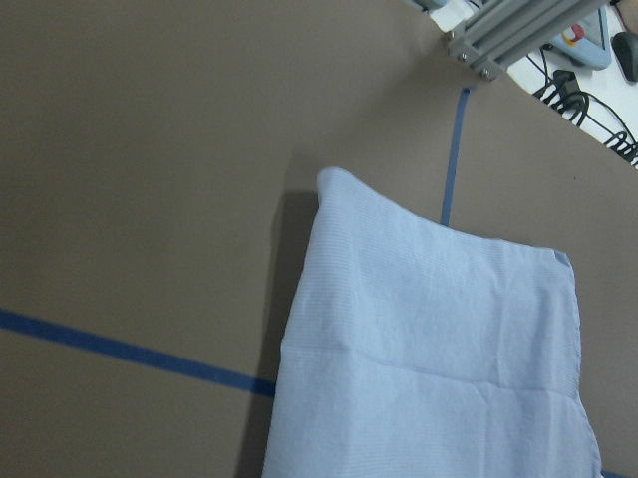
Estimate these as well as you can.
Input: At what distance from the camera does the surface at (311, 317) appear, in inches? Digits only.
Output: 12.3
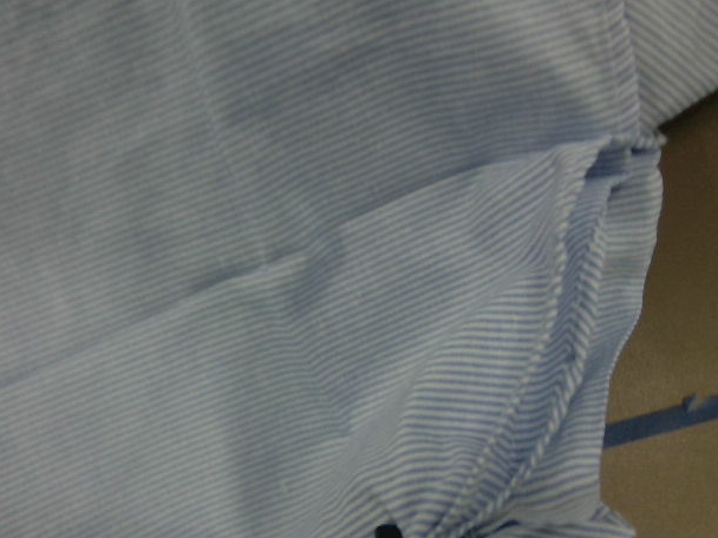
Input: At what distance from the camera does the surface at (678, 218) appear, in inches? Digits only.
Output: 7.4
